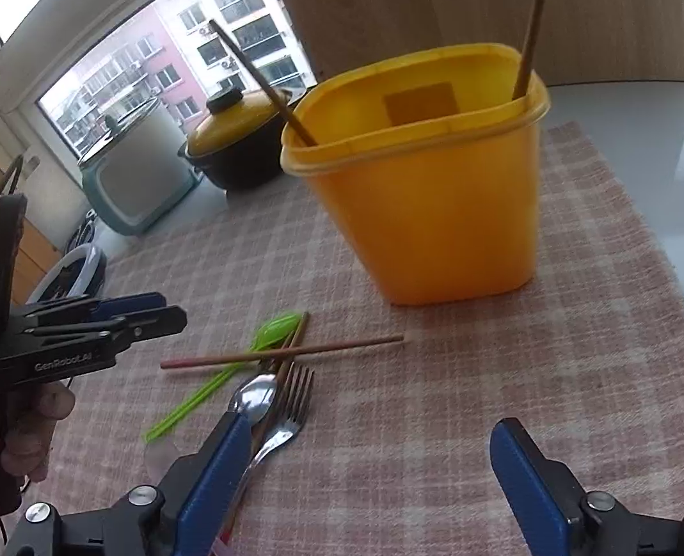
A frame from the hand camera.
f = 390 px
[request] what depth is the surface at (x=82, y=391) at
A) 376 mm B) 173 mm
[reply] A)
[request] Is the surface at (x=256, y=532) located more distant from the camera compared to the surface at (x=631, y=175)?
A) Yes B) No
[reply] B)
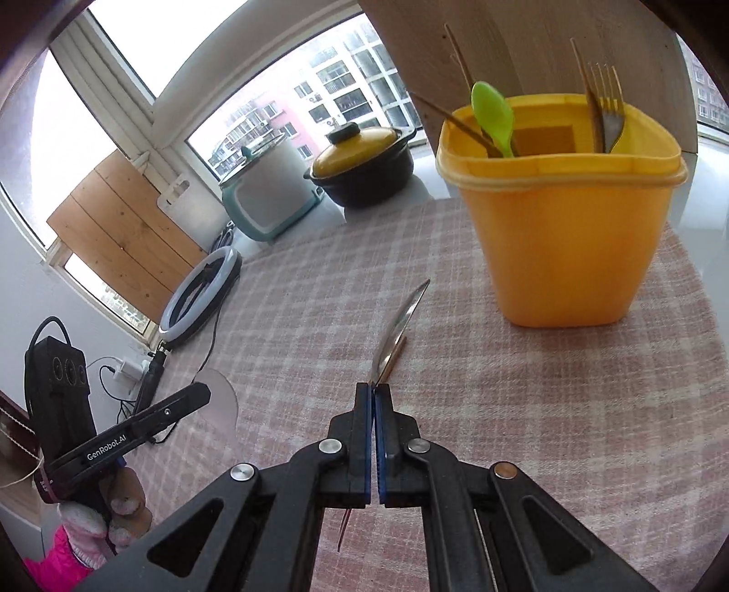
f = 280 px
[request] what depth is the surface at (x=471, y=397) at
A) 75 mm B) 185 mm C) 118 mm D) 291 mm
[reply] B)
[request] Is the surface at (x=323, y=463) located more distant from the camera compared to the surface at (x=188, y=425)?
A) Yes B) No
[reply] B)
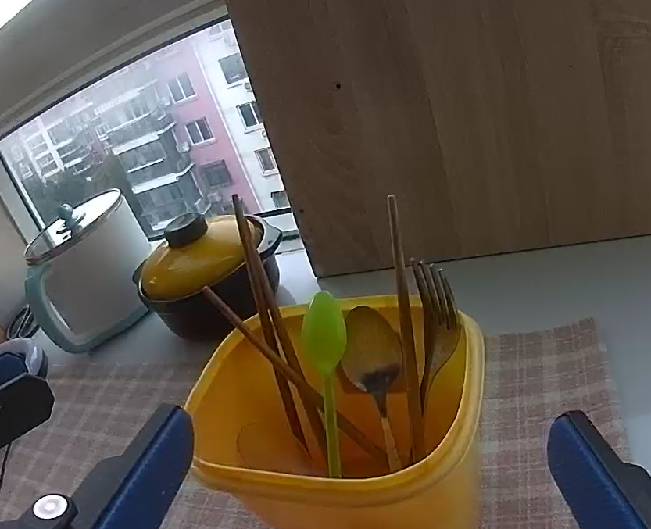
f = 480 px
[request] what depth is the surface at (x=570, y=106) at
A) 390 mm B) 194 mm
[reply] A)
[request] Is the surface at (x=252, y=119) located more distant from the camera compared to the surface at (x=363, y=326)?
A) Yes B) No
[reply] A)
